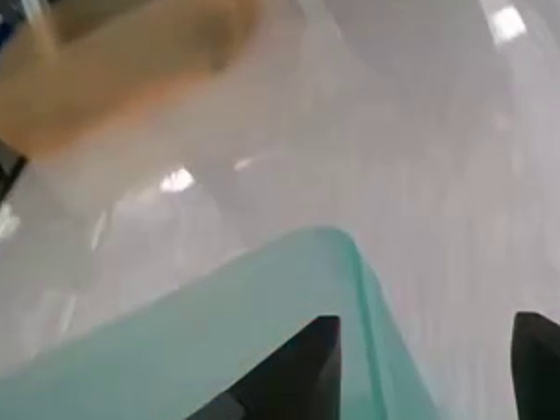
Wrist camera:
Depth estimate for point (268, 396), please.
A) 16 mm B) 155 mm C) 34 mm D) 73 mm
D)
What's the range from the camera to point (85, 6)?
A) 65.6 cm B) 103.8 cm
A)
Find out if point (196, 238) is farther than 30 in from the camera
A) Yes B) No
B)
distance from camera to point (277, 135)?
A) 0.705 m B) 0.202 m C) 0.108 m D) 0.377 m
D)
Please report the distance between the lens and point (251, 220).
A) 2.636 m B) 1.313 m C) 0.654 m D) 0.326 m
D)
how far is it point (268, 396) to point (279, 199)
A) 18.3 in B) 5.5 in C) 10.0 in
C)
